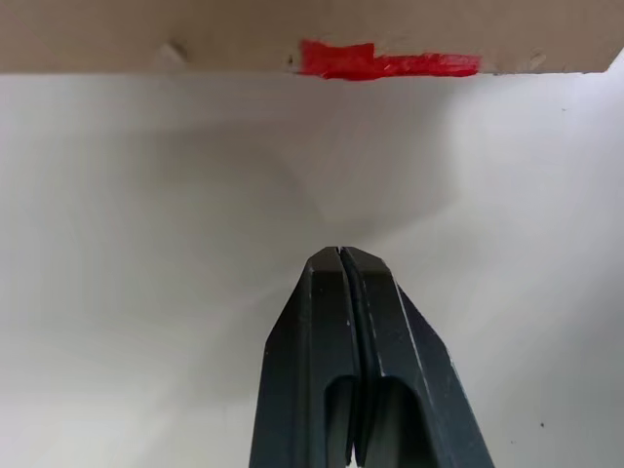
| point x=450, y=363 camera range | 0.06 m |
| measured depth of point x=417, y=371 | 0.06 m |
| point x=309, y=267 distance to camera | 0.08 m |
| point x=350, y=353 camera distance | 0.06 m |
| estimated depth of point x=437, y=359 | 0.06 m |
